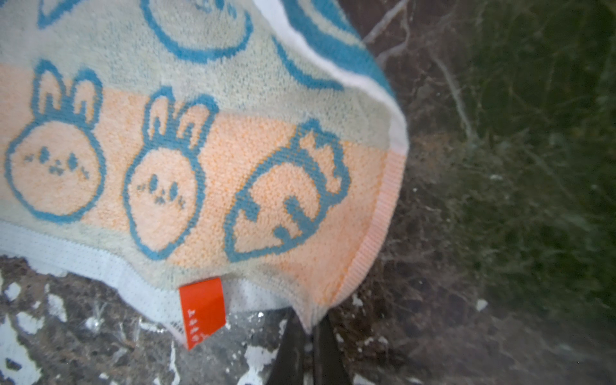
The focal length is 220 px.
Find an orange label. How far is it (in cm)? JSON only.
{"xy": [201, 312], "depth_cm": 9.1}
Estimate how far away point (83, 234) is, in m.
0.10
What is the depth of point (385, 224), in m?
0.09
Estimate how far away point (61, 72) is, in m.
0.09
